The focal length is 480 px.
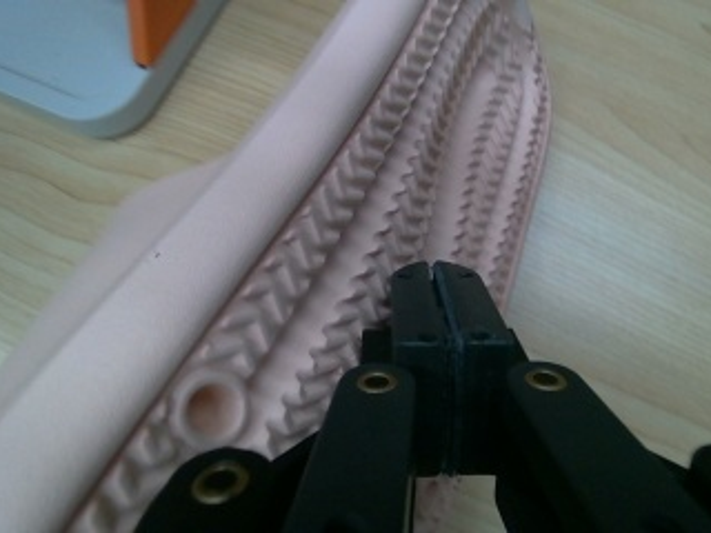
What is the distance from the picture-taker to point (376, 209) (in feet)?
0.418

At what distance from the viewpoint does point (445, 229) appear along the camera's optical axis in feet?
0.533

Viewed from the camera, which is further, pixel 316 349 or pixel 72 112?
pixel 72 112

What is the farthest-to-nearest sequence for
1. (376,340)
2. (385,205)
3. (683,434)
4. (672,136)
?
(672,136), (683,434), (385,205), (376,340)

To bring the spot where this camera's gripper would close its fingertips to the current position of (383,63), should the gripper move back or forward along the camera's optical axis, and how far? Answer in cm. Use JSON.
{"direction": "forward", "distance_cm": 2.2}

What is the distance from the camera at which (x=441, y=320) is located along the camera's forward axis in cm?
8.7

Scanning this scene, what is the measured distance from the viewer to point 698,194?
17.8 centimetres

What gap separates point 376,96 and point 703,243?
0.452ft

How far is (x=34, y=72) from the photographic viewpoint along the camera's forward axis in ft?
0.662

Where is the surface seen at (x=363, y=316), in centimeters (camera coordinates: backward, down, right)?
(-11.1, 1.1, 0.2)

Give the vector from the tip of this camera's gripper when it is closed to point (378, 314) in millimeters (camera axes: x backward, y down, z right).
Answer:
(-3, 5, -11)

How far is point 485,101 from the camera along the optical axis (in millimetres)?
177

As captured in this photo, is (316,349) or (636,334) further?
(636,334)

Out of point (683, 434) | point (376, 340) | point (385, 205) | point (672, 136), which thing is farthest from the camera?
point (672, 136)

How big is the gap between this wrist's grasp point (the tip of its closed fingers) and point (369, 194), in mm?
33

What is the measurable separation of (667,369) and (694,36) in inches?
5.70

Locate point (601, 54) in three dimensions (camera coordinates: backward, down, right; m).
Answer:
(-0.198, -0.091, 0.105)

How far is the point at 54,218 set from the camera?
195 mm

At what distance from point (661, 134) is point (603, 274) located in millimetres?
66

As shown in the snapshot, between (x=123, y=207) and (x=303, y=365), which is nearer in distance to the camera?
(x=303, y=365)

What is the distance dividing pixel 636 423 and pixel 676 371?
0.078 ft

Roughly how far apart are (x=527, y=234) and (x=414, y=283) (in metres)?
0.089

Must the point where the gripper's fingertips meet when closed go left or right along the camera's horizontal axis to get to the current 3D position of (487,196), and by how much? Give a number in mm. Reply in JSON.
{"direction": "right", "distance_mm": 31}

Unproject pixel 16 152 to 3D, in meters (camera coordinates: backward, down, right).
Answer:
(-0.205, -0.047, -0.137)

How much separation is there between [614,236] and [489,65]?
80 millimetres

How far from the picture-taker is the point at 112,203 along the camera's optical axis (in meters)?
0.195

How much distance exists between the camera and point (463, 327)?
0.082 meters
